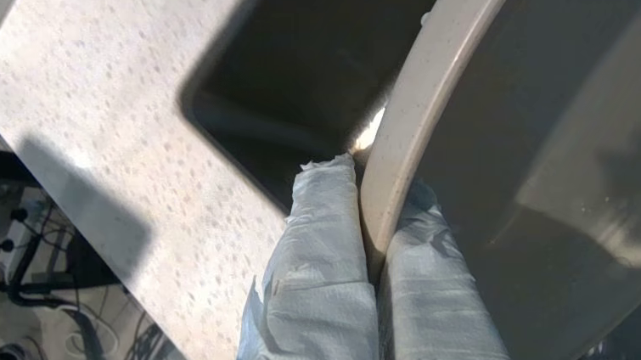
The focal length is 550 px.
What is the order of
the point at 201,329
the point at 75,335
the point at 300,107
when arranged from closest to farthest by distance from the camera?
the point at 201,329
the point at 300,107
the point at 75,335

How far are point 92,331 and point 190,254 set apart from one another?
127.8 centimetres

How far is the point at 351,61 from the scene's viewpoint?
16.64 inches

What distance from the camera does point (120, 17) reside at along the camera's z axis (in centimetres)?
33.8

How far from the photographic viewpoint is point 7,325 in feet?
4.940

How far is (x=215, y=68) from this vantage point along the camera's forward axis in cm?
32.7

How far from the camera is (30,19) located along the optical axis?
36.7 centimetres

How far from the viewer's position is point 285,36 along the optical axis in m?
0.353

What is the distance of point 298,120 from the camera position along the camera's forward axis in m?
0.426

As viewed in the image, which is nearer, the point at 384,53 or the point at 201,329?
the point at 201,329

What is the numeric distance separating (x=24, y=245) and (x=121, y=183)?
1307 mm

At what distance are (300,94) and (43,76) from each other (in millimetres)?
174

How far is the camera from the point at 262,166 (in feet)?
1.104

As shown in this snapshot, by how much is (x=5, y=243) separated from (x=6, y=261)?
0.221 ft

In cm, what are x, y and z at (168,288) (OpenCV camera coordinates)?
(-8.8, 6.3, 31.0)

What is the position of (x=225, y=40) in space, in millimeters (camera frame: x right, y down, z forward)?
(-55, -80, 318)

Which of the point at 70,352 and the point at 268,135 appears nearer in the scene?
the point at 268,135
